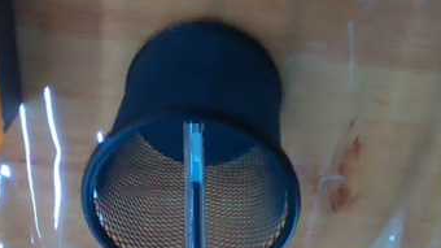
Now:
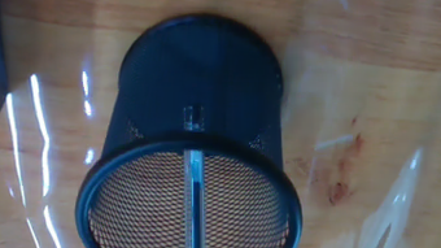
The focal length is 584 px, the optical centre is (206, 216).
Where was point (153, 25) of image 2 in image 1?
[157, 33]
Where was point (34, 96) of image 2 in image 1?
[46, 107]
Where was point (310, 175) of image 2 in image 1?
[312, 182]
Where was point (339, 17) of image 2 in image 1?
[331, 21]
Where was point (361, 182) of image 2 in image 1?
[362, 187]
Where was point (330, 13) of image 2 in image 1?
[323, 17]
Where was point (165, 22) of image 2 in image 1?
[168, 30]
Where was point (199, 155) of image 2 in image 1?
[195, 127]
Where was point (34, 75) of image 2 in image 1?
[47, 87]
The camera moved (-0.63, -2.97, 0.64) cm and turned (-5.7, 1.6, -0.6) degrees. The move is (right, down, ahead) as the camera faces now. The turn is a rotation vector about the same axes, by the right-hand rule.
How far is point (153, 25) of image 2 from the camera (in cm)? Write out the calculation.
Same point in image 1: (157, 33)
Lens distortion: small
Corrected for the turn = (157, 33) rotated by (5.7, -1.6, 0.6) degrees = (141, -34)
Shift in y = -34 - 25 = -59 px
Pixels from centre = -34 - 216 = -250 px
Depth = (focal length * move down - pixels from centre * move ahead) / shift = (584 * (-2.97) - (-250) * 0.64) / (-59) = (-1734.48 - (-160)) / (-59) = -1574.48 / (-59) = 26.7 cm
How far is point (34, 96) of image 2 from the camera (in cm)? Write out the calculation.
Same point in image 1: (46, 107)
Lens distortion: small
Corrected for the turn = (46, 107) rotated by (5.7, -1.6, 0.6) degrees = (26, 43)
Shift in y = 43 - 96 = -53 px
Pixels from centre = 43 - 216 = -173 px
Depth = (focal length * move down - pixels from centre * move ahead) / shift = (584 * (-2.97) - (-173) * 0.64) / (-53) = (-1734.48 - (-110.72)) / (-53) = -1623.76 / (-53) = 30.6 cm
